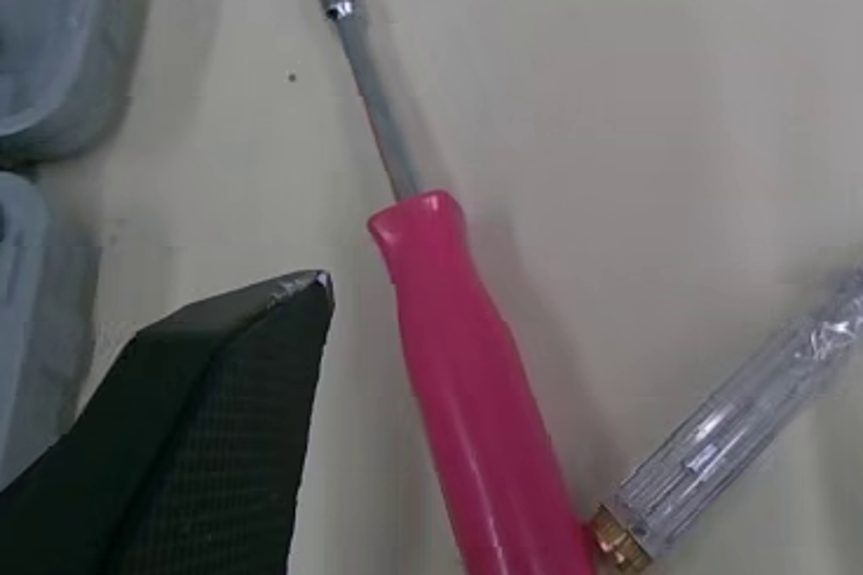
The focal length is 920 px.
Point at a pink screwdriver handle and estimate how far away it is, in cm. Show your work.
Position in the image: (519, 538)
Opposite edges: (431, 448), (539, 414)
Size in pixels = √((539 − 431)² + (448 − 414)²) = 113 px
Actual size ≈ 2.0 cm
Depth = focal length × actual size / size in pixels = 920 × 2.0 / 113 = 16.3 cm
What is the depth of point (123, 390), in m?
0.07
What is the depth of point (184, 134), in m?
0.22
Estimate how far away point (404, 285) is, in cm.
17.6
